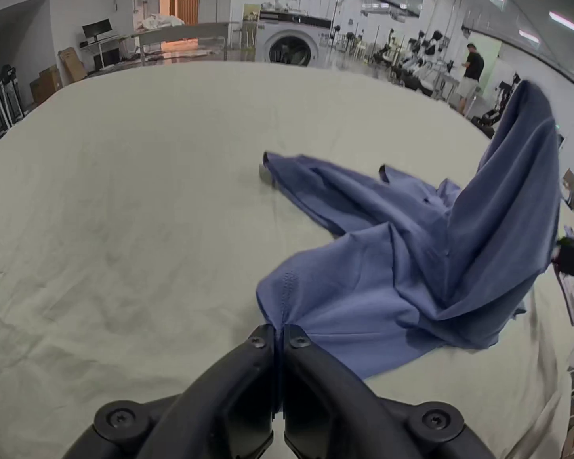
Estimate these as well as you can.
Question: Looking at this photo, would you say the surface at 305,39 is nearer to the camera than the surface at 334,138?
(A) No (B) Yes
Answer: A

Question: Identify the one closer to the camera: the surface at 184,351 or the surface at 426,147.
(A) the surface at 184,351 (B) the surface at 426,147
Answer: A

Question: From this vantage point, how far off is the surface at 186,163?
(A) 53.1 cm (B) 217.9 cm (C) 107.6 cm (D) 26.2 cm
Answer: D

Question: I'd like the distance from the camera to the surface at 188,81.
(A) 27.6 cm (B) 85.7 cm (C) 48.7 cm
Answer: C

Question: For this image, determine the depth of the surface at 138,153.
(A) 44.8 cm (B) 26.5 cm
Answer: B

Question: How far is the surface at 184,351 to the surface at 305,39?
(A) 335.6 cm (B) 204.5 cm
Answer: B

